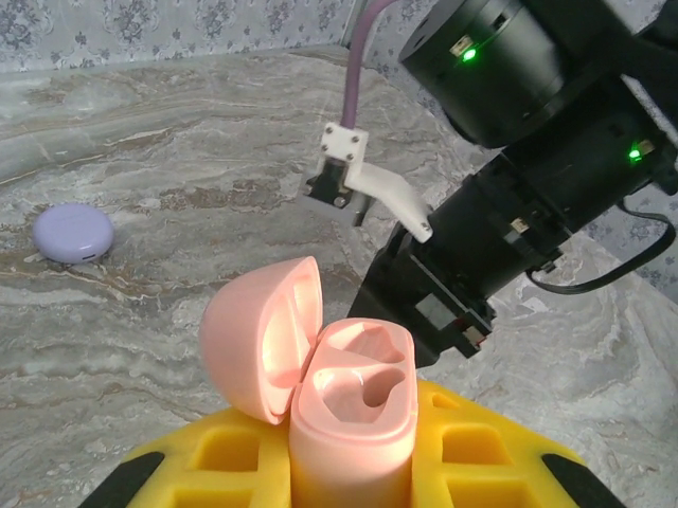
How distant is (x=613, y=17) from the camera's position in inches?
5.97

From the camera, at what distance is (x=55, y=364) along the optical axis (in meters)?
0.250

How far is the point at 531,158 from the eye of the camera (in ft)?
0.631

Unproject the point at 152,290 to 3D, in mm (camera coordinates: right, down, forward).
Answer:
(-141, 26, 304)

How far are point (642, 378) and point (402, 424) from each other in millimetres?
506

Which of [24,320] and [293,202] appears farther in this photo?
[293,202]

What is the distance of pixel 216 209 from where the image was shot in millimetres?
379

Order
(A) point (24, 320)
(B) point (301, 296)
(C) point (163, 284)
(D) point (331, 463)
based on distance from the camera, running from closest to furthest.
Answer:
(D) point (331, 463) < (B) point (301, 296) < (A) point (24, 320) < (C) point (163, 284)

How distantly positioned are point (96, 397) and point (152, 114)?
301 mm

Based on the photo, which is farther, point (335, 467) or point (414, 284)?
point (414, 284)

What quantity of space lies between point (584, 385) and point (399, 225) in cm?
29.5

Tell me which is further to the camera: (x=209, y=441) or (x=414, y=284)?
(x=414, y=284)

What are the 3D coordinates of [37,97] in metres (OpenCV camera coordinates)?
(-0.289, -0.148, 0.387)

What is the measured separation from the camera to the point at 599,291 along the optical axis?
0.521 meters

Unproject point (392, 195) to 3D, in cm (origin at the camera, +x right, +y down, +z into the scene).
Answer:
(2.5, -3.1, 21.5)

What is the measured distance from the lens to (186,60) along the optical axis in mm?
525

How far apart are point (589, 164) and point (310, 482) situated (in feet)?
0.594

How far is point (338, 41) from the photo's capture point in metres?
0.779

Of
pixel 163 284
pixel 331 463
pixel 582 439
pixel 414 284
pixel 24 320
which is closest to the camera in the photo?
pixel 331 463

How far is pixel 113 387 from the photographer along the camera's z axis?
0.832 ft

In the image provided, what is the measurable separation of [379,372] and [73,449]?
9.16 inches

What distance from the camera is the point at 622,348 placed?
0.464 metres

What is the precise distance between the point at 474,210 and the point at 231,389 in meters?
0.171
